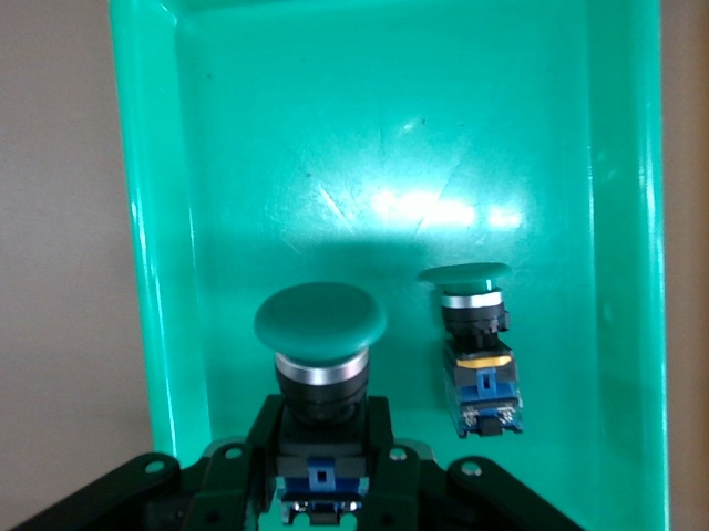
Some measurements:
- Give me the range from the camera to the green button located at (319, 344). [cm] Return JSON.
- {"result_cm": 11.5}
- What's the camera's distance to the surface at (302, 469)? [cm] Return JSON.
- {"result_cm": 12.9}
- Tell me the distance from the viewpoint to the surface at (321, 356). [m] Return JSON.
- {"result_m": 0.115}
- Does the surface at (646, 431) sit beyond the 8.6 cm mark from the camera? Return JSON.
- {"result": true}
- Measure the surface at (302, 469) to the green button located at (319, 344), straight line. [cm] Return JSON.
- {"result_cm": 4.3}
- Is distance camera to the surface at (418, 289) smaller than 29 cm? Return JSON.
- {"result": true}
